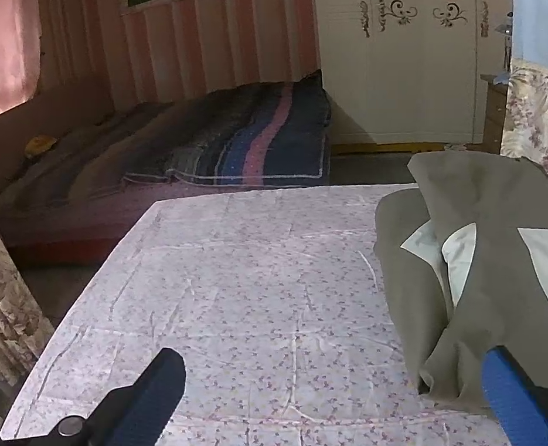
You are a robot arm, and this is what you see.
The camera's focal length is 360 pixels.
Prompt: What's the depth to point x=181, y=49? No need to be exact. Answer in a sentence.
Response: Point x=181, y=49 is at a depth of 314 centimeters.

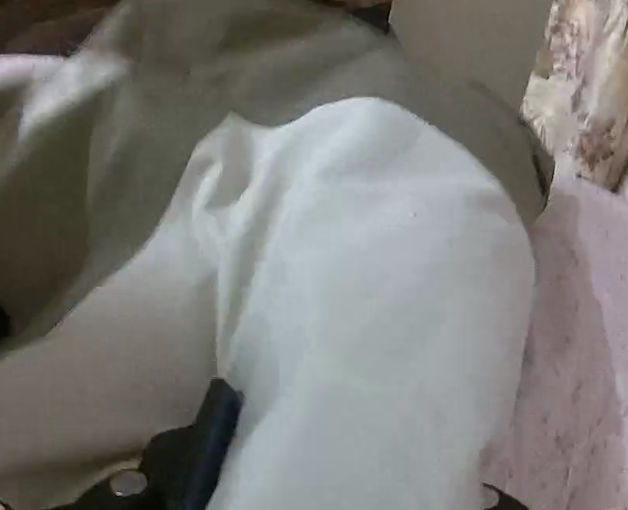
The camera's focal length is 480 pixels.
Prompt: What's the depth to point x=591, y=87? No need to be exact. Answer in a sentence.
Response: Point x=591, y=87 is at a depth of 40 centimeters.

